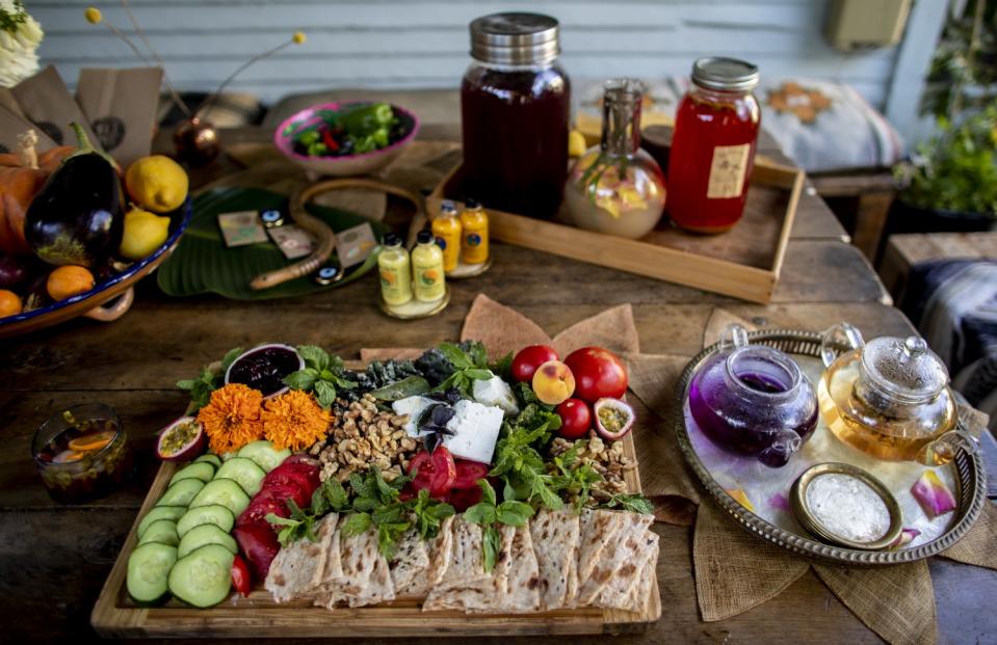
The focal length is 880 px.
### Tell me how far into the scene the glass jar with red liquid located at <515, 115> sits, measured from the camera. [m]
1.11 metres

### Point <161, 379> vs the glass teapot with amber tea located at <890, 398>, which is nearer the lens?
The glass teapot with amber tea located at <890, 398>

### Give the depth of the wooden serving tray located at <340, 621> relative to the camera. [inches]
30 inches

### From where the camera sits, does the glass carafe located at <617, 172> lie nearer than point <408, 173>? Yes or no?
Yes

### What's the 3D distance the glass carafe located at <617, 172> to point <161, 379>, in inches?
23 inches

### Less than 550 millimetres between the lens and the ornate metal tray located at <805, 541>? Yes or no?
No

